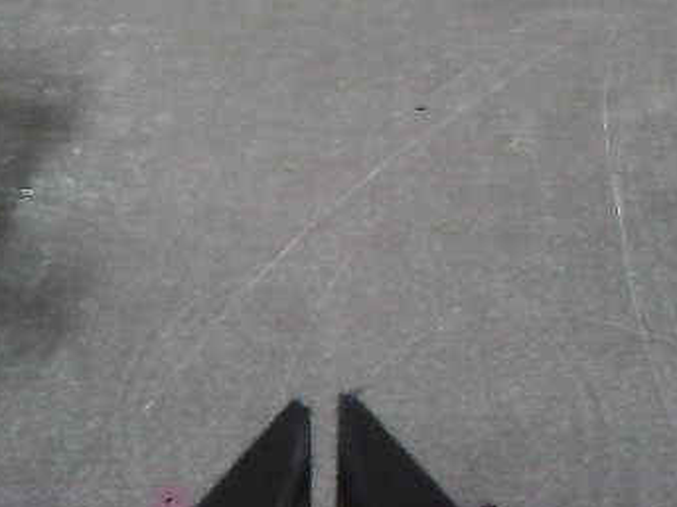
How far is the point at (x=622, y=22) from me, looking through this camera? Estimated at 552 mm.
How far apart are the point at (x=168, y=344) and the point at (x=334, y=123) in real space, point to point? Just about 169 mm.
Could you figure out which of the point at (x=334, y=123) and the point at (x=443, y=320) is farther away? The point at (x=334, y=123), by depth.
